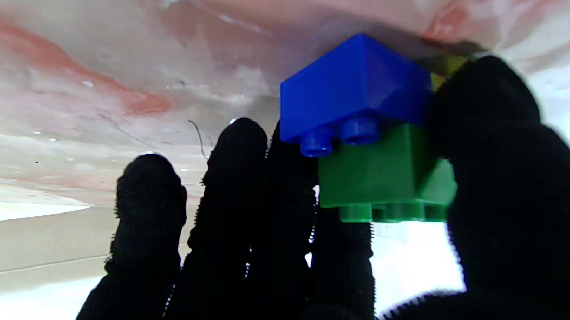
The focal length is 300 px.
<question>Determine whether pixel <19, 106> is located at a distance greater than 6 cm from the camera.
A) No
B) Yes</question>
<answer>B</answer>
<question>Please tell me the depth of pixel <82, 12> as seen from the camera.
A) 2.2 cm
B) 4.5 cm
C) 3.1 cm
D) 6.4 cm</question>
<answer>D</answer>
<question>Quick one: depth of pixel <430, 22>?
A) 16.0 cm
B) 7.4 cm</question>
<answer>B</answer>
